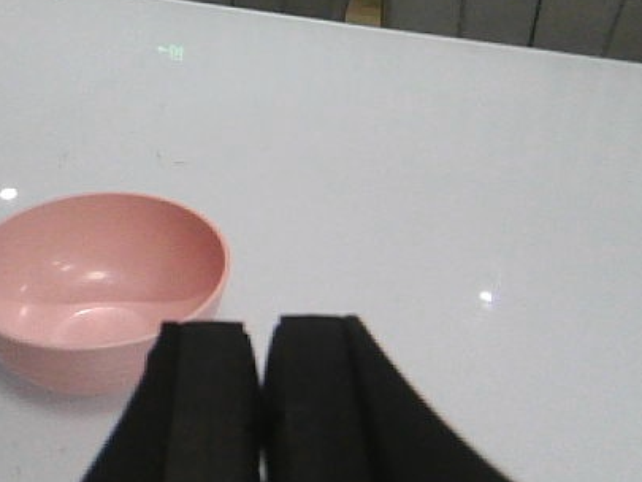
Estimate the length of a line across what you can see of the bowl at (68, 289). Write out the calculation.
True size ≈ 13.0 cm
Edge pixels: (0, 361), (178, 205)
Size in pixels = sqrt((178 - 0)^2 + (361 - 205)^2) = 237 px
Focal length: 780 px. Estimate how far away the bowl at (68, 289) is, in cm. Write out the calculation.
Distance from the camera = focal length * true size / size in pixels = 780 * 13.0 / 237 = 42.8 cm
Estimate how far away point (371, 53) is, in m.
0.835
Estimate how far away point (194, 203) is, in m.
0.559
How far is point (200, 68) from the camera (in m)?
0.785
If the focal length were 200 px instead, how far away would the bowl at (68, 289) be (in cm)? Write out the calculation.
Distance from the camera = focal length * true size / size in pixels = 200 * 13.0 / 237 = 11.0 cm
